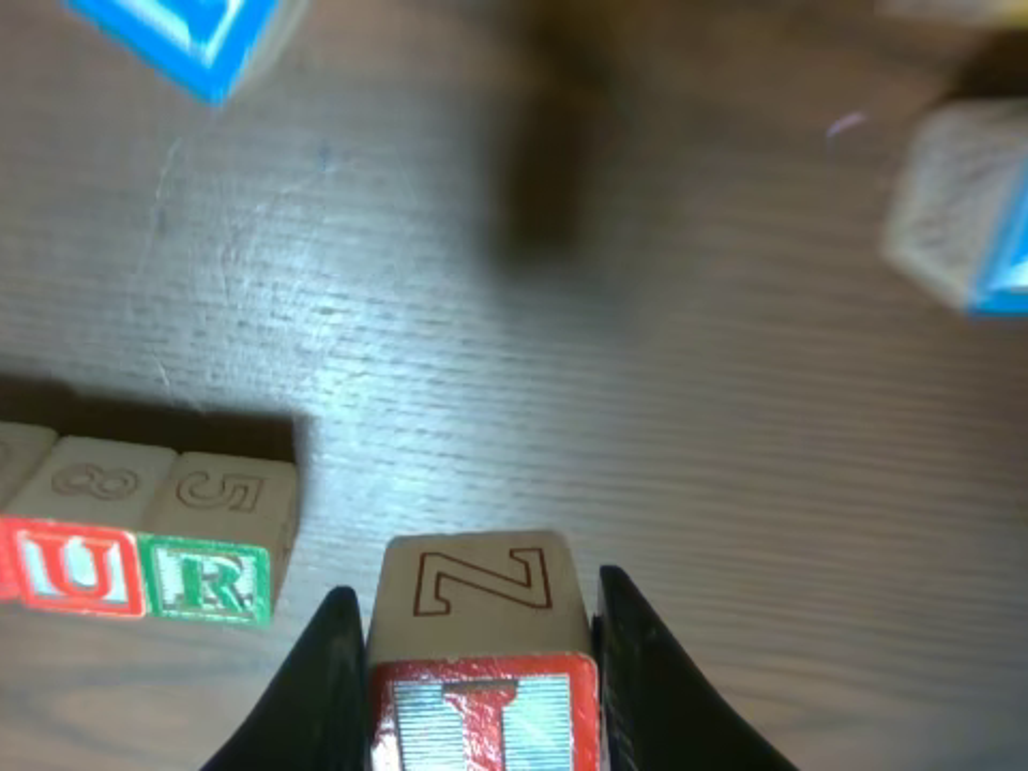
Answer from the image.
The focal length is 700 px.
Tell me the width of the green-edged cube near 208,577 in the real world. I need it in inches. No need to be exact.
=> ~1 inch
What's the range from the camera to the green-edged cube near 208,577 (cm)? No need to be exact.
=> ~16 centimeters
